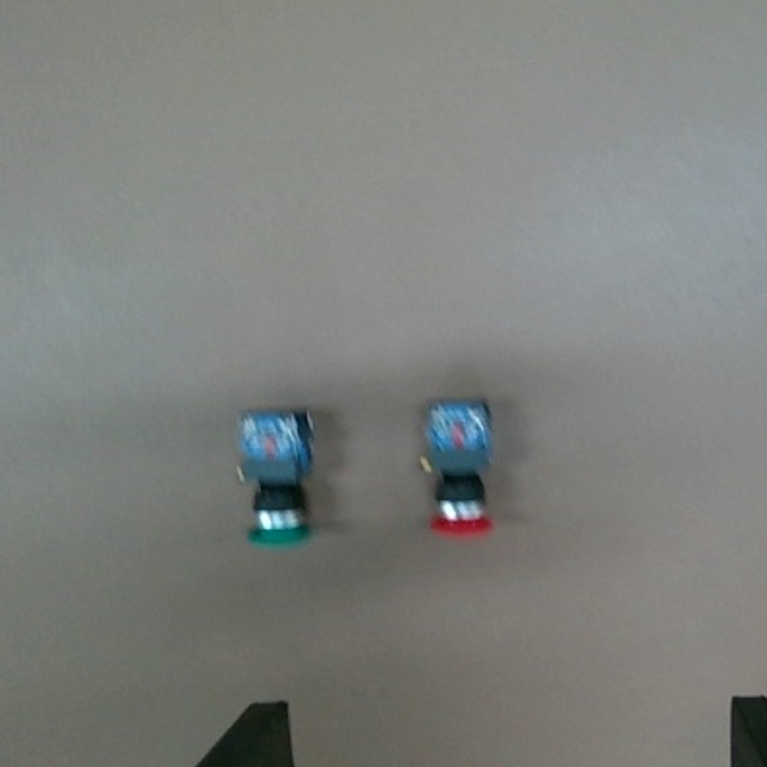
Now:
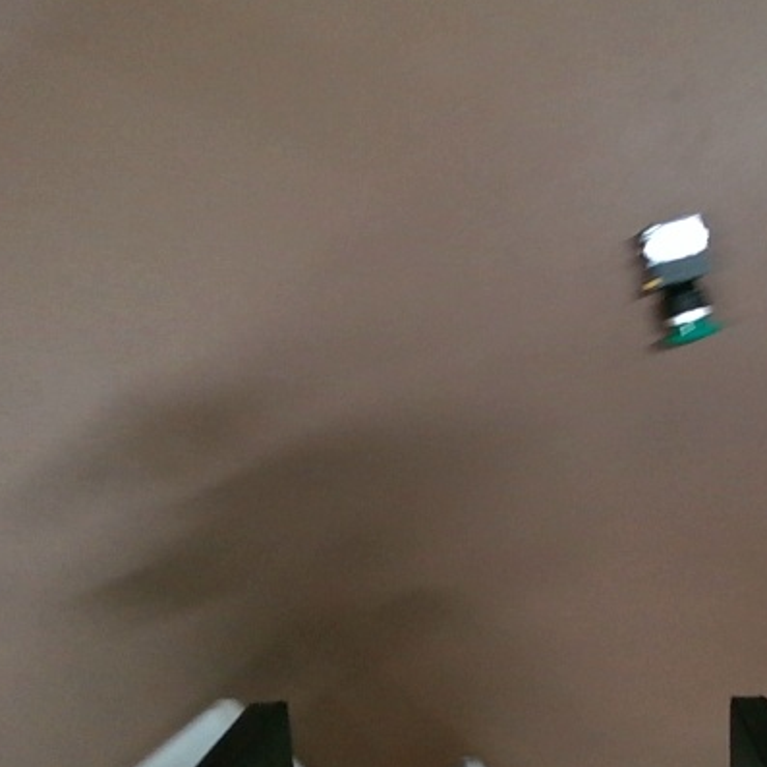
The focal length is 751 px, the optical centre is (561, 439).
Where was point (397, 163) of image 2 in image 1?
[12, 274]
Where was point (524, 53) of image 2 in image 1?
[166, 199]
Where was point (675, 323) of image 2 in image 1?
[258, 521]
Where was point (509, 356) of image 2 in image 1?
[97, 500]
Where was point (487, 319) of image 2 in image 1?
[81, 458]
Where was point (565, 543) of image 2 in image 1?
[125, 703]
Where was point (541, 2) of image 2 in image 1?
[193, 152]
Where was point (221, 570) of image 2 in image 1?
out of view
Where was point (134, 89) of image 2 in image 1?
out of view
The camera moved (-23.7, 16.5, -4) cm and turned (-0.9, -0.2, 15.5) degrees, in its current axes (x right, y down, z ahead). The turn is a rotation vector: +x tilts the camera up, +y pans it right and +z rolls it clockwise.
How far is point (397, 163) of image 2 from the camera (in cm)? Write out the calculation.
In image 1: (12, 274)
Lens distortion: small
Without the rotation = (12, 274) rotated by (0.9, 0.2, -15.5) degrees = (-11, 415)
Parallax in x = -11 − 397 = -408 px
Pixels from centre = -11 − 561 = -572 px
Depth = (focal length × move right − pixels from centre × move ahead) / parallax = (751 × (-23.7) − (-572) × (-4)) / (-408) = (-17798.7 − 2288) / (-408) = -20086.7 / (-408) = 49.2 cm
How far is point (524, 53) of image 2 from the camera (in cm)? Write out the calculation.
In image 1: (166, 199)
Lens distortion: small
Without the rotation = (166, 199) rotated by (0.9, 0.2, -15.5) degrees = (116, 301)
Parallax in x = 116 − 524 = -408 px
Pixels from centre = 116 − 561 = -445 px
Depth = (focal length × move right − pixels from centre × move ahead) / parallax = (751 × (-23.7) − (-445) × (-4)) / (-408) = (-17798.7 − 1780) / (-408) = -19578.7 / (-408) = 48.0 cm
